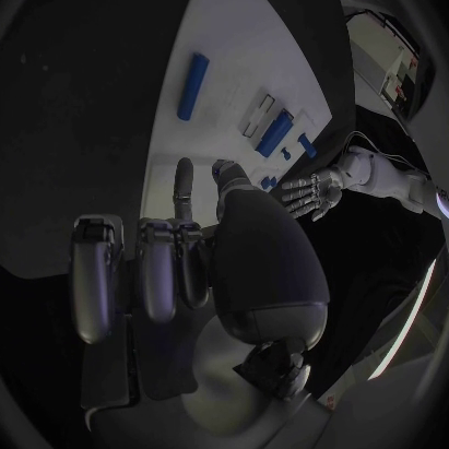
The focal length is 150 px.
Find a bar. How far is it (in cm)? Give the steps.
Location: (192, 87)
Edges: (182, 119), (201, 55)
Span in pixels = √((201 − 182)² + (119 − 55)²) = 67 px
Actual span ≈ 5.2 cm
Distance = focal length × actual span / span in pixels = 150 × 5.2 / 67 = 11.6 cm
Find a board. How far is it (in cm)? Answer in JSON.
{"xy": [233, 40], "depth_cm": 10.6}
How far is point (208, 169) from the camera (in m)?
0.234
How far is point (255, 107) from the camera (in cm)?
17.6
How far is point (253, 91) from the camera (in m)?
0.157
